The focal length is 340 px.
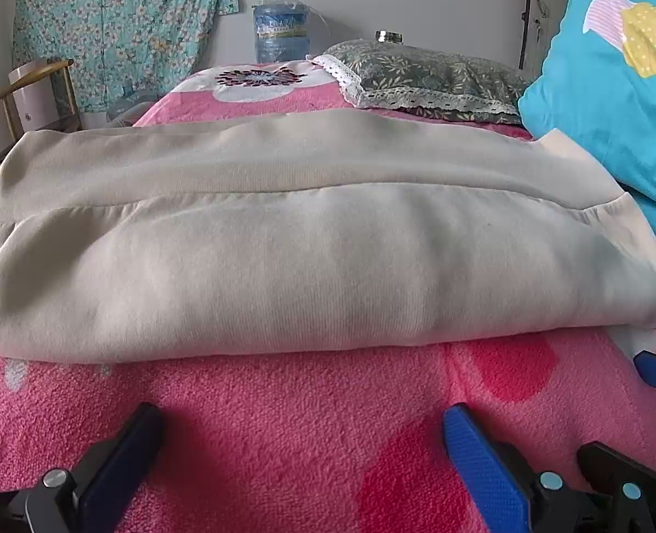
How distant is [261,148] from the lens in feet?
0.536

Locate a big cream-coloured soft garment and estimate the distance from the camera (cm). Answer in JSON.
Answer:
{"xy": [293, 253], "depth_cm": 9.9}

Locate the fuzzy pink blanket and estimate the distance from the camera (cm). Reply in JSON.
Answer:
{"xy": [277, 473], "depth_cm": 8.6}

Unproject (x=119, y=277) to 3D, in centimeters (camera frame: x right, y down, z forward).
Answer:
(-6.6, 0.2, 9.3)

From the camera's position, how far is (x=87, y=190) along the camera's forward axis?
0.411 ft

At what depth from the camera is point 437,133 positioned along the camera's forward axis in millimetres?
198

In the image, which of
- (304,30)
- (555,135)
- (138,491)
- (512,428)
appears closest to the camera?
(138,491)

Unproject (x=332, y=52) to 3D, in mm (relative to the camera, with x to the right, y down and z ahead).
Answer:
(16, -359, 483)

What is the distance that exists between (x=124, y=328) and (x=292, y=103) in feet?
1.072

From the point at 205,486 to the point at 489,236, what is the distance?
5.05 inches

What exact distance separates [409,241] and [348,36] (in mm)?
1799

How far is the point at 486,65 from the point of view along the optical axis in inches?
18.38

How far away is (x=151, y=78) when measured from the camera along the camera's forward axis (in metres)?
1.426

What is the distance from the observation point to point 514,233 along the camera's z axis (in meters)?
0.121

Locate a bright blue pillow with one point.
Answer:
[640, 99]

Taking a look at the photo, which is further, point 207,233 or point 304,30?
point 304,30

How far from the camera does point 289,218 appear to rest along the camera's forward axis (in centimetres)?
10.9

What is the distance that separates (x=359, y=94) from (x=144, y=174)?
29.2 centimetres

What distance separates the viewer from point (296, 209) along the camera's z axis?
114 millimetres

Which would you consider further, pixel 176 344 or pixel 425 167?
pixel 425 167
